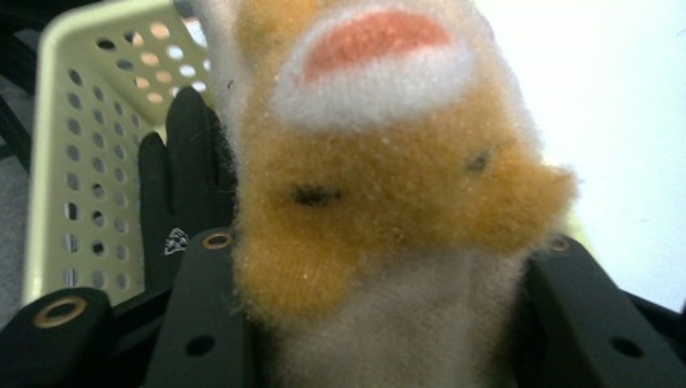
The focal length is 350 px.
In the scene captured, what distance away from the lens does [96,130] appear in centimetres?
18.6

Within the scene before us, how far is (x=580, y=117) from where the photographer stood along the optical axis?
228mm

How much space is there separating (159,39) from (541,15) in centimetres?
25.8

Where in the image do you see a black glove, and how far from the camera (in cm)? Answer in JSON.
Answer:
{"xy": [182, 186], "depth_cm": 19.3}

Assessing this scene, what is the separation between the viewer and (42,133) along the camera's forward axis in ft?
0.52

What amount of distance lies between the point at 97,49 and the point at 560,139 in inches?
10.94

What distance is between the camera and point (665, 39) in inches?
9.56

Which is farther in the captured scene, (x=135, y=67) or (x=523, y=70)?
(x=523, y=70)

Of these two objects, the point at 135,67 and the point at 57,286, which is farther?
the point at 135,67

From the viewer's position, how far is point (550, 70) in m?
0.24

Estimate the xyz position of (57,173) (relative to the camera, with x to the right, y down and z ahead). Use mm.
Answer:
(-128, -9, 155)

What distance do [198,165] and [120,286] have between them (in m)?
0.07

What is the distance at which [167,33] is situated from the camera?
0.19m

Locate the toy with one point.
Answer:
(389, 186)

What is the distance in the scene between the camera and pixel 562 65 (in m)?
0.24

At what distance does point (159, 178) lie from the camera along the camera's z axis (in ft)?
0.64

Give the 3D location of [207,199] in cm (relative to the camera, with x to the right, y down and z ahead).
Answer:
(-7.2, 0.3, 18.8)

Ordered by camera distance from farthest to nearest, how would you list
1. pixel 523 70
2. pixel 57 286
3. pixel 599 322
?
1. pixel 523 70
2. pixel 57 286
3. pixel 599 322

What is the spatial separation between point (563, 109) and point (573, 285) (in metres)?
0.21

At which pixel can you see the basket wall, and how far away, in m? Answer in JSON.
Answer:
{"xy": [73, 162], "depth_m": 0.167}
